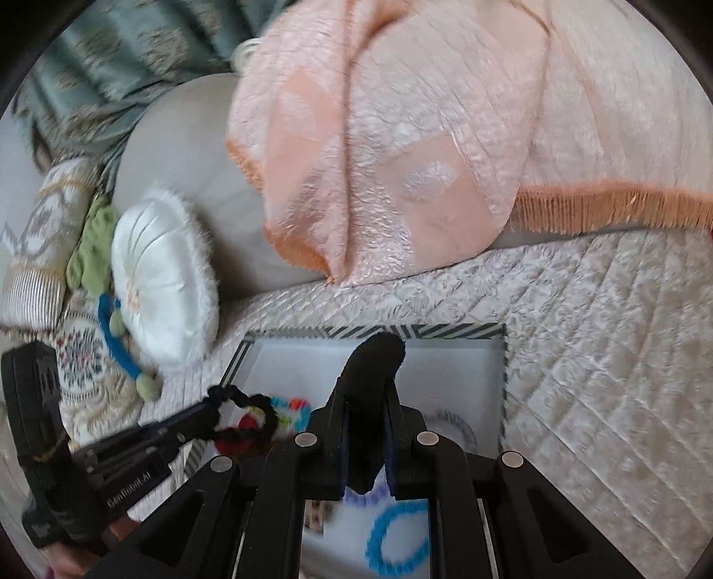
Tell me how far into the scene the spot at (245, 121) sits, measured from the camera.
29.2 cm

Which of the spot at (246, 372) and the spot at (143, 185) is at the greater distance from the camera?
the spot at (143, 185)

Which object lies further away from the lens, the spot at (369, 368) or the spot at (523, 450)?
the spot at (523, 450)

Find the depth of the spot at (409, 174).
25.5 cm

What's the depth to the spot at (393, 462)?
6.8 cm

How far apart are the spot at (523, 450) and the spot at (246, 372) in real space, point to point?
34.6 cm

